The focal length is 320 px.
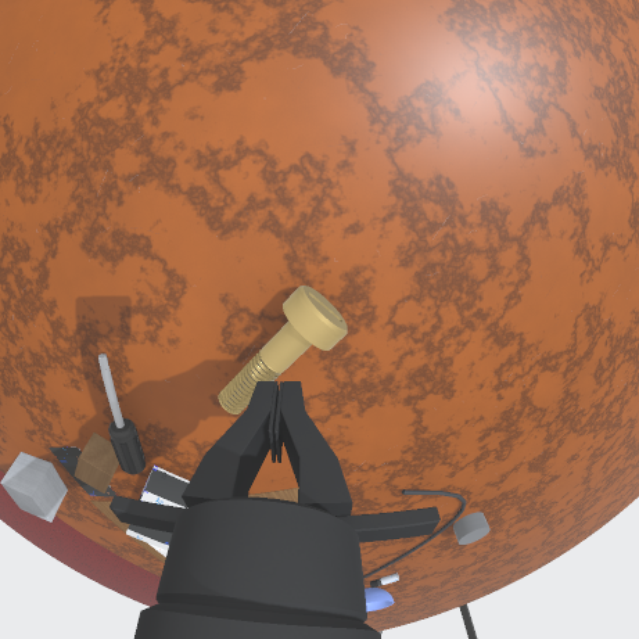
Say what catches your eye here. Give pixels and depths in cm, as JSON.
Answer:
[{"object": "battery", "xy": [384, 580], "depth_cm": 41.6}, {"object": "cylinder", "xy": [470, 528], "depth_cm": 32.7}, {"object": "card", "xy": [69, 463], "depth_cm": 26.0}, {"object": "bolt", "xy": [287, 344], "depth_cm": 18.0}, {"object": "block", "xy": [97, 463], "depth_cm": 21.9}, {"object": "screwdriver", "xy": [122, 429], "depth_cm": 21.8}]

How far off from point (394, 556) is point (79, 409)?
0.453 meters

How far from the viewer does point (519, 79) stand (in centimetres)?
14.2

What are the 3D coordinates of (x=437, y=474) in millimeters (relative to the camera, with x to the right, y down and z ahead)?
(122, 159, 292)

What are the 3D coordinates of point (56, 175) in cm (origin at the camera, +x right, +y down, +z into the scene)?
(-17.2, -9.5, 14.7)

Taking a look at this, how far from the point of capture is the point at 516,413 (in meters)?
0.264

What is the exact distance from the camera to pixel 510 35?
12.7 centimetres

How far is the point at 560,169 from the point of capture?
16.9 centimetres

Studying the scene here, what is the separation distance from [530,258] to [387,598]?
583 mm

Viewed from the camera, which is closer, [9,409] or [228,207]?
[228,207]

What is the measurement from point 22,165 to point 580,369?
0.507 metres

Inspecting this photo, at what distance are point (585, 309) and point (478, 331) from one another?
0.121m

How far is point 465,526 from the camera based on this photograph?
335 millimetres

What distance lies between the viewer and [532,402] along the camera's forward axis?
0.856ft

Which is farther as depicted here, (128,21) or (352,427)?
(352,427)

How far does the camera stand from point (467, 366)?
233 millimetres

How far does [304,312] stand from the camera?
166mm
